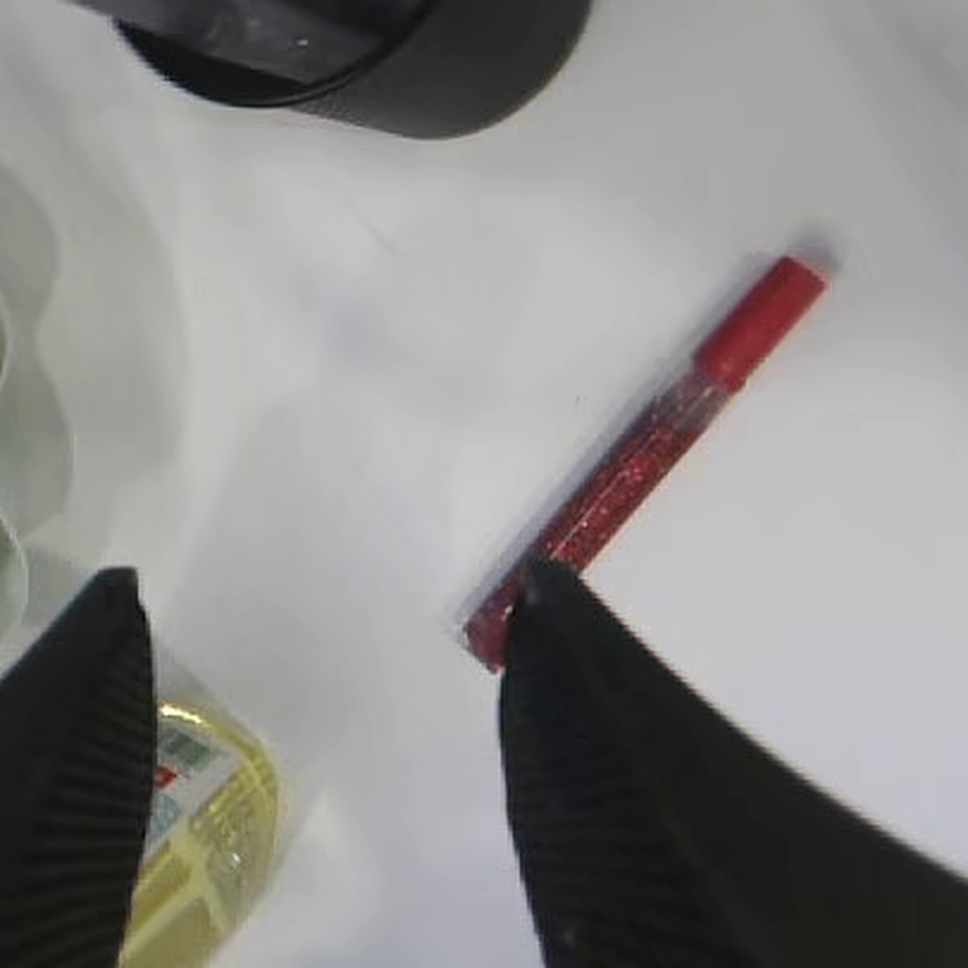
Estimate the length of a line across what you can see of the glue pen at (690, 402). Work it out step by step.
True size: about 12.8 cm
Edges: (473, 652), (808, 267)
Apparent size = sqrt((808 - 473)^2 + (652 - 267)^2) = 510 px
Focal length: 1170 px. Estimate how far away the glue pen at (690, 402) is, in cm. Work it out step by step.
Distance from the camera = focal length * true size / apparent size = 1170 * 12.8 / 510 = 29.4 cm
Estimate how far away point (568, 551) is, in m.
0.296
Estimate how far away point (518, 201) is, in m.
0.303
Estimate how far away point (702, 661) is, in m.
0.295
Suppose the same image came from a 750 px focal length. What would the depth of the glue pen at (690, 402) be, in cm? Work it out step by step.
Distance from the camera = focal length * true size / apparent size = 750 * 12.8 / 510 = 18.8 cm
